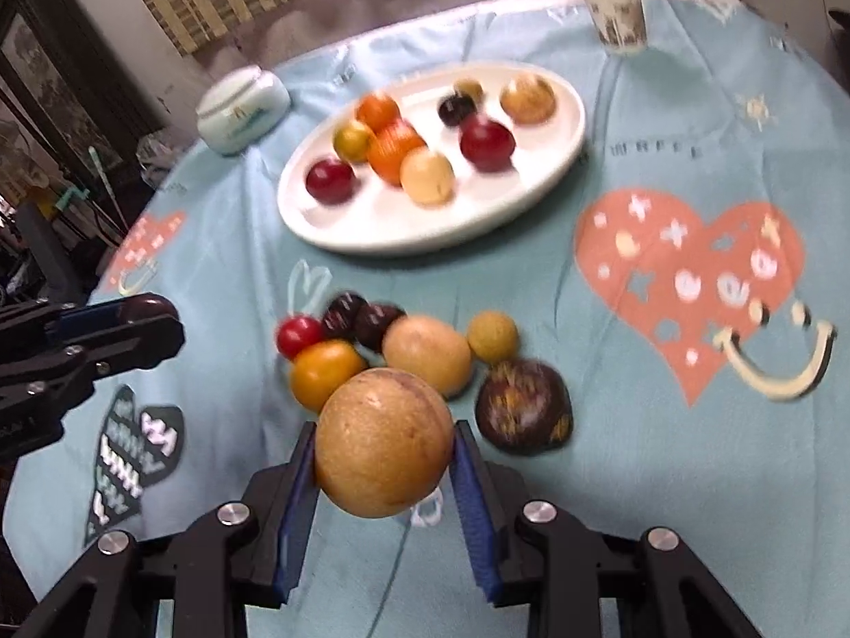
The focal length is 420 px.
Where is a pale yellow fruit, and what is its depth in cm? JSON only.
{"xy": [426, 171], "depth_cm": 26.7}
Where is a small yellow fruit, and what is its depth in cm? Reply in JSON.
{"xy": [494, 335], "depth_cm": 20.0}
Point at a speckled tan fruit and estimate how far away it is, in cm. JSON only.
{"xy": [384, 440], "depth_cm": 9.7}
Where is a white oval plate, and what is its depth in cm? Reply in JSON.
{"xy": [380, 221], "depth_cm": 30.0}
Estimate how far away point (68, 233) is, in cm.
245.5
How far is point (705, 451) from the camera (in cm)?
14.4
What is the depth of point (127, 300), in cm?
16.3
